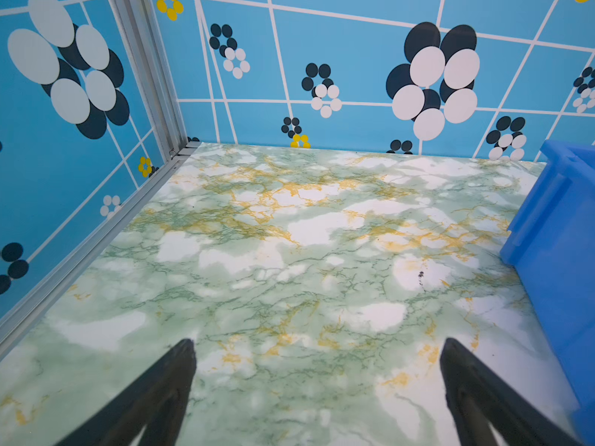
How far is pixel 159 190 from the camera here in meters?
0.36

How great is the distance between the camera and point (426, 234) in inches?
11.13

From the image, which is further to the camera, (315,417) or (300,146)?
(300,146)

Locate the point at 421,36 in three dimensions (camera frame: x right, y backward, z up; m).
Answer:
(0.190, -0.357, 0.268)

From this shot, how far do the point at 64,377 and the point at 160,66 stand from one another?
1.289 feet

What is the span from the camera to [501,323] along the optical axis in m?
0.20

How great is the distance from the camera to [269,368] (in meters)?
0.19

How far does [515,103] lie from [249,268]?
20.17 inches

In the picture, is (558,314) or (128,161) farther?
(128,161)

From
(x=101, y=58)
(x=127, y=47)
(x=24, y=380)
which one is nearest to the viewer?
(x=24, y=380)

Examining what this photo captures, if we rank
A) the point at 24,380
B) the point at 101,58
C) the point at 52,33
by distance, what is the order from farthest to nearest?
the point at 101,58, the point at 52,33, the point at 24,380

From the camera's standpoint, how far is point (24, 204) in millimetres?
273

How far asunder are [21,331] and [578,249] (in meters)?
0.45

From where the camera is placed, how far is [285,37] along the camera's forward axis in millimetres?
370

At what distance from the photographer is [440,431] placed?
0.521 ft

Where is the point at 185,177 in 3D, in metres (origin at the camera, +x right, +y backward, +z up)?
(-0.166, -0.387, 0.066)

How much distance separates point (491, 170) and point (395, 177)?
0.17 m

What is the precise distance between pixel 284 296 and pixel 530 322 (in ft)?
0.69

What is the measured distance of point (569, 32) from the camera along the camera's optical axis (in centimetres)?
33.9

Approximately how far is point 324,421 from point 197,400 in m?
0.09

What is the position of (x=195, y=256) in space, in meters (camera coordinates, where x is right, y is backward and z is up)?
(-0.105, -0.272, -0.031)

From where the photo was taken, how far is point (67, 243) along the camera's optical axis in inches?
12.30

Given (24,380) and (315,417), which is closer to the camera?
(315,417)
